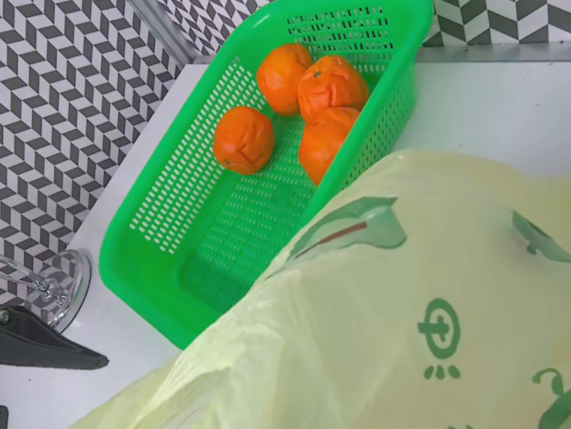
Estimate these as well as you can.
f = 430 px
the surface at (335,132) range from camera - 43.6 cm
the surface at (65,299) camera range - 59.3 cm
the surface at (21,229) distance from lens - 69.1 cm
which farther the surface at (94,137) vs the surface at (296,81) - the surface at (94,137)
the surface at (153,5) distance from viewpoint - 76.1 cm
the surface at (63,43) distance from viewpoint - 68.2 cm
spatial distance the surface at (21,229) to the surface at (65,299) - 19.7 cm
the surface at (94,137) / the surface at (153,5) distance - 24.4 cm
